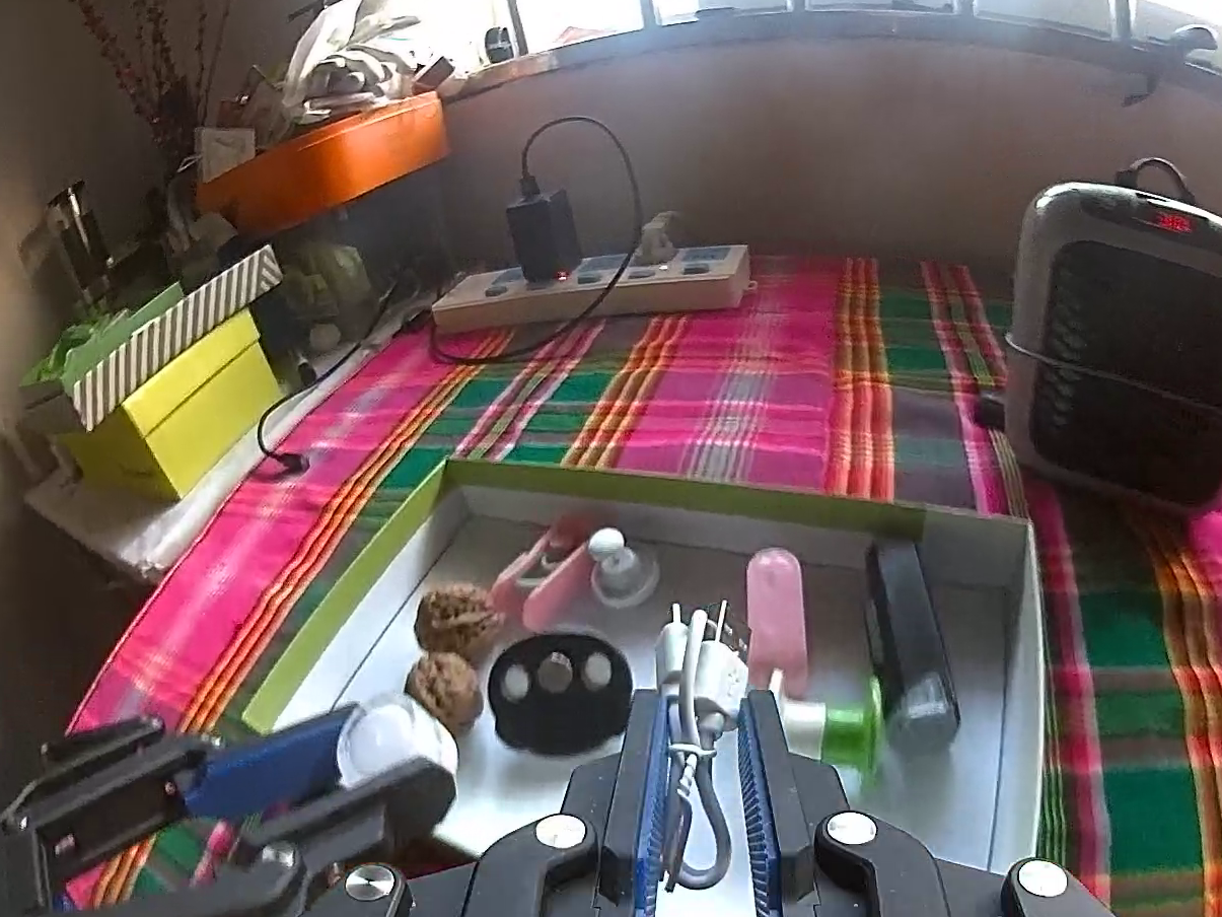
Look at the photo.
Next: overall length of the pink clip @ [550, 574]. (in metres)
0.042m
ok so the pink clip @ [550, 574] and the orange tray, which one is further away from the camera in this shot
the orange tray
